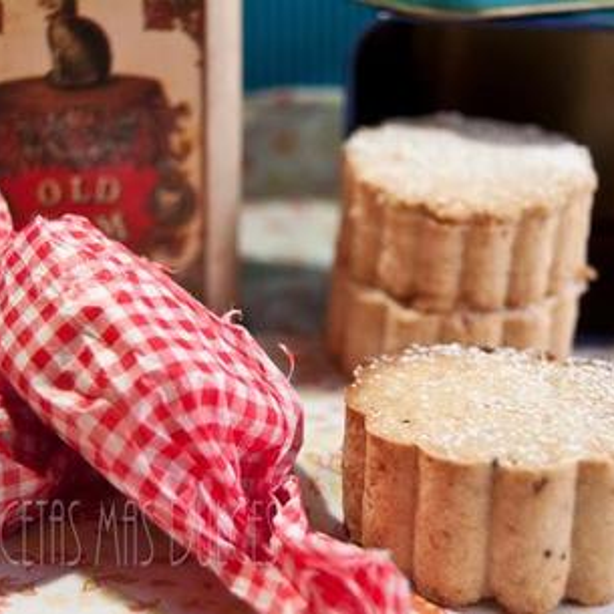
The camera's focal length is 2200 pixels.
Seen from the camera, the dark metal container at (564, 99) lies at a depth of 46.8 cm.
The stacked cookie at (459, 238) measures 5.2 cm across.
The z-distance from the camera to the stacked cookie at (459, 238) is 40.2 cm.
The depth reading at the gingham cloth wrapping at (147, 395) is 34.1 cm.
